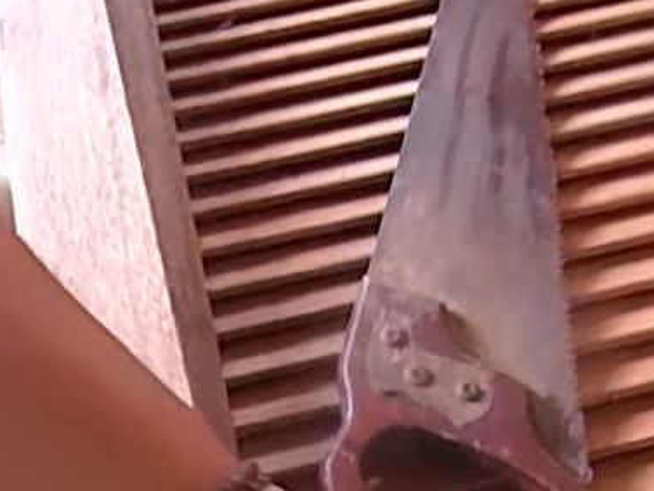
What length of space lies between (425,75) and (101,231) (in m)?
0.211

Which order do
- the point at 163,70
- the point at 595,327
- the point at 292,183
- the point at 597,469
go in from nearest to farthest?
the point at 597,469, the point at 595,327, the point at 292,183, the point at 163,70

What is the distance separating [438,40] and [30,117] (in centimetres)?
22.9

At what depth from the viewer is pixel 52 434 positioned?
29.7 cm

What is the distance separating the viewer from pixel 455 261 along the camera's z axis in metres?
0.468

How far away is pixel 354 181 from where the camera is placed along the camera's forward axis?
0.527m

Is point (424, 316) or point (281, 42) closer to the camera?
point (424, 316)

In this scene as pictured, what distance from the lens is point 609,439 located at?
16.65 inches

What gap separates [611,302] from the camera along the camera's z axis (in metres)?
0.467

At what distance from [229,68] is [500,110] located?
16.1 centimetres

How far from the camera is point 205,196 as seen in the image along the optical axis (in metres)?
0.527

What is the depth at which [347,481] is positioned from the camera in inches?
15.66

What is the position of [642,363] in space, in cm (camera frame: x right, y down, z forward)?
(14.2, 5.3, 44.6)

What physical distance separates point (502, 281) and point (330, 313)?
0.083 m

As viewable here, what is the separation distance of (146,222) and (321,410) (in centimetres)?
11.7

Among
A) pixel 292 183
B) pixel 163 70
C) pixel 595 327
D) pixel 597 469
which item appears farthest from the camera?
pixel 163 70

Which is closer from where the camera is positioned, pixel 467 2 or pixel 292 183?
pixel 292 183

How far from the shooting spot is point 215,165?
541 mm

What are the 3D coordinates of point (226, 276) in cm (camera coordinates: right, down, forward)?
(-5.0, 1.5, 49.4)

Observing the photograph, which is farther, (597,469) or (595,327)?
(595,327)

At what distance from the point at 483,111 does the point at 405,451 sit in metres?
0.204

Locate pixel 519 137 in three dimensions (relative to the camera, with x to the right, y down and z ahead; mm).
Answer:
(101, -56, 524)

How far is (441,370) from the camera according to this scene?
42.6 centimetres
